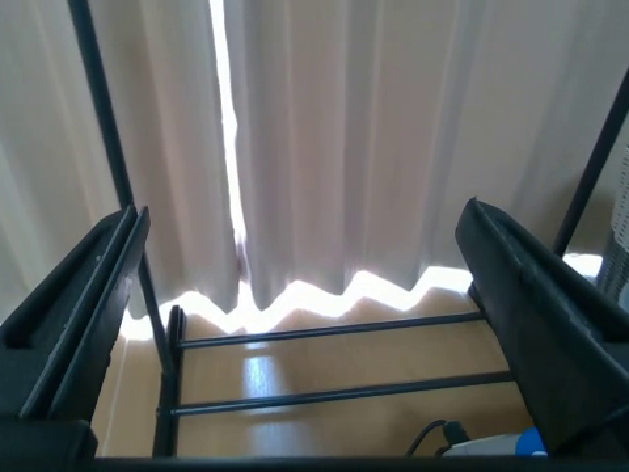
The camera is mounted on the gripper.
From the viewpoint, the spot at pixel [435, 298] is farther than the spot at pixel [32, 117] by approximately 16 inches.
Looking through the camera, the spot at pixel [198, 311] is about 41 inches away.
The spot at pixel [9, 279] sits 36 inches from the camera.
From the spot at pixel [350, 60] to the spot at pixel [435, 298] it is 25 inches.
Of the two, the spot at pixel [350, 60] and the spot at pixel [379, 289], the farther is the spot at pixel [379, 289].
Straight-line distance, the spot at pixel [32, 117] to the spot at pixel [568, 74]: 38 inches.
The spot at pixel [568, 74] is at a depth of 33 inches.
